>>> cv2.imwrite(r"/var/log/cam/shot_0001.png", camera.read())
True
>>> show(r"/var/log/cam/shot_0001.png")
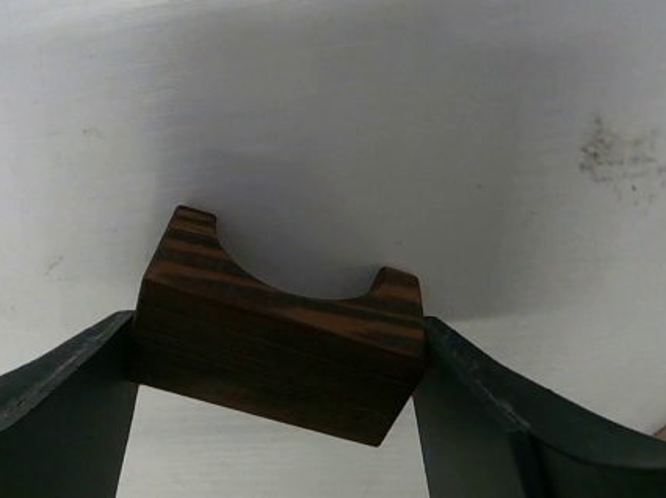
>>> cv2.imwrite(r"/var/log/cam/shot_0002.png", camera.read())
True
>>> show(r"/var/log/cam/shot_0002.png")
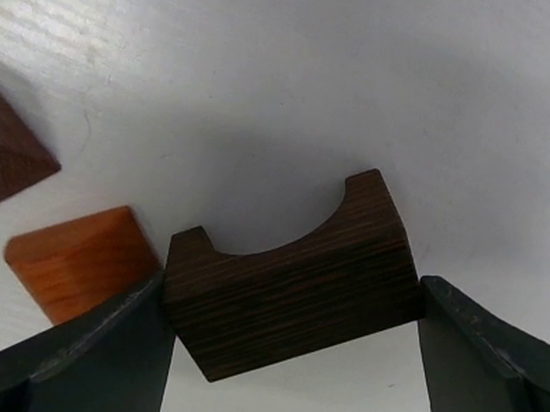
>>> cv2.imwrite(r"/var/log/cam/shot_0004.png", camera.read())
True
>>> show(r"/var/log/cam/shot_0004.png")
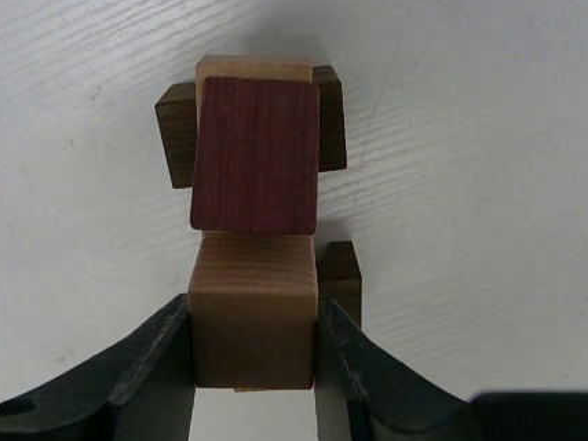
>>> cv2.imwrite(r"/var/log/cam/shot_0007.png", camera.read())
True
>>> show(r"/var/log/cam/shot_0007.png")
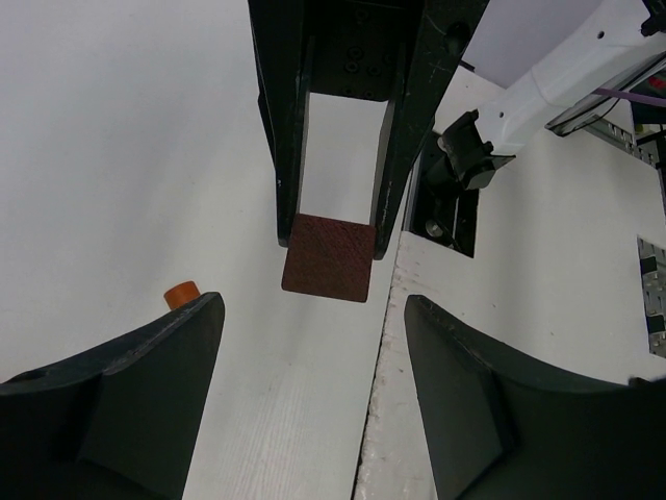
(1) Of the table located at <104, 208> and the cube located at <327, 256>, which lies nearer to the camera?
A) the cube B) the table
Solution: A
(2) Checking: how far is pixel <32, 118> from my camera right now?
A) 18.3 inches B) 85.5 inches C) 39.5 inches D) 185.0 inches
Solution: A
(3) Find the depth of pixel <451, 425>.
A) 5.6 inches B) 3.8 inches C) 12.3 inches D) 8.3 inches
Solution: B
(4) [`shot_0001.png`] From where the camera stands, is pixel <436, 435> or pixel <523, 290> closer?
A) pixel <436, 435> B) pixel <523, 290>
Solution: A
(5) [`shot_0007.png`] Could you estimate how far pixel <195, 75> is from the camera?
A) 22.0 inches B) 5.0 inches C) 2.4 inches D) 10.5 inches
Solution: A
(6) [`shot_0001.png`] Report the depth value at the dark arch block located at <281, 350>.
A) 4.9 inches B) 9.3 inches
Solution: A
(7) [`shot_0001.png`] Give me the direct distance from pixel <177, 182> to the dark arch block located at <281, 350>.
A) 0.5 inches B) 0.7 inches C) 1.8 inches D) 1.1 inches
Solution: C
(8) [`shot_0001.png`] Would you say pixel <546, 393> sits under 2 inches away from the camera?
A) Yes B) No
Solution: B
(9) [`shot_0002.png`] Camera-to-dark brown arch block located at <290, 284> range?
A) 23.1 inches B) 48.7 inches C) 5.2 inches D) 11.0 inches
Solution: C
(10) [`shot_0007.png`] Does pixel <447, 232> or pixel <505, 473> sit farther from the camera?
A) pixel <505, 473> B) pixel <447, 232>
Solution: B
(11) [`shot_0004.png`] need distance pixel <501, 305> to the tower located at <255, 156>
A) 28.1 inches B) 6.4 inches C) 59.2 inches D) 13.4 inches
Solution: B
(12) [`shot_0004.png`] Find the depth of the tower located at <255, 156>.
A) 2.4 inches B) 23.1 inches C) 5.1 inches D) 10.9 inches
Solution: C
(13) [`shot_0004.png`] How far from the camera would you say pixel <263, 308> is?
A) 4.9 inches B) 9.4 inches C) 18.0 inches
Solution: A
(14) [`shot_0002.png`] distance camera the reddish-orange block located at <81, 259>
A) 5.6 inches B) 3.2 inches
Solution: A
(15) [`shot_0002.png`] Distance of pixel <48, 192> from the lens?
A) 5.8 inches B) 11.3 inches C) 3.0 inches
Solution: A
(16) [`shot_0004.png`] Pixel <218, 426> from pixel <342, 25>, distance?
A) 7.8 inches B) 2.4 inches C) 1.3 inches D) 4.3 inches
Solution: A
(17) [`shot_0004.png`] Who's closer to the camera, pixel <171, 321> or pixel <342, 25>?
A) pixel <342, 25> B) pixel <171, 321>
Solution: B
